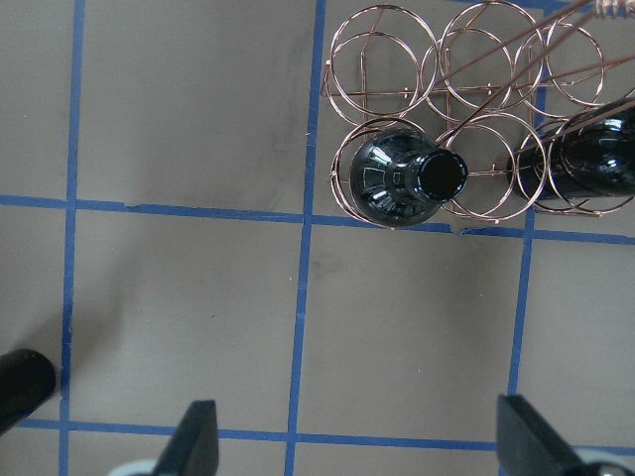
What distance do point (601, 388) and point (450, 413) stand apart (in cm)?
17.0

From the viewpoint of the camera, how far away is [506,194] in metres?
0.44

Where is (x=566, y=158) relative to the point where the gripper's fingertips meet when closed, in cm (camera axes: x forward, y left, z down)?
(19.8, -17.9, -12.0)

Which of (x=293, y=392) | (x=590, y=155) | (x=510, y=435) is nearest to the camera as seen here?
(x=510, y=435)

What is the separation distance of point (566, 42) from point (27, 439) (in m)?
0.71

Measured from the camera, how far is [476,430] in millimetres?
505

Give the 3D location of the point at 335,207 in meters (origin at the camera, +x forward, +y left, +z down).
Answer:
(0.482, -0.013, -0.029)

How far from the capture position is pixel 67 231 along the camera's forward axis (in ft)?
1.56

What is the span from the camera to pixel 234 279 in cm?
48.4

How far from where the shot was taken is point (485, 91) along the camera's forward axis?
478mm

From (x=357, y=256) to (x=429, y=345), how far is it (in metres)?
0.12

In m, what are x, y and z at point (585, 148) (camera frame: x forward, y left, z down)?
(0.339, -0.194, -0.064)

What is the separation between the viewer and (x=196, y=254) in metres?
0.48

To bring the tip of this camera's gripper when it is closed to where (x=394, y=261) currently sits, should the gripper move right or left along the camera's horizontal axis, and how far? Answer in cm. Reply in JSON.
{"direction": "right", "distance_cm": 6.4}

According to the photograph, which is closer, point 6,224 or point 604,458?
point 6,224

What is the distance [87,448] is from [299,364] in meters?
0.25

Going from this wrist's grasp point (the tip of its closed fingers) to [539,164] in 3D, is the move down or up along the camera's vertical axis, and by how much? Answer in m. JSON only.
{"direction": "up", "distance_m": 0.122}

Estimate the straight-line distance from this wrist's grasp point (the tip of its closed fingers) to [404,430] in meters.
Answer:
0.38

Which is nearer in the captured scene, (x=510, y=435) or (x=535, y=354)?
(x=510, y=435)

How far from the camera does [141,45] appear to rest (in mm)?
463

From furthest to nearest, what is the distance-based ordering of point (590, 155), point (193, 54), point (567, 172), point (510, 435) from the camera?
1. point (193, 54)
2. point (567, 172)
3. point (590, 155)
4. point (510, 435)

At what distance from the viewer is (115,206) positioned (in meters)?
0.47

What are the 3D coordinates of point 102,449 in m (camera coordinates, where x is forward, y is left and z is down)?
(0.495, 0.239, 0.233)

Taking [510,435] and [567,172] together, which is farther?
[567,172]

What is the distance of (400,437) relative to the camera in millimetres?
503

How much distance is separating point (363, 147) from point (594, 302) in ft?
1.13

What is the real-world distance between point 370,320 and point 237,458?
0.21 metres
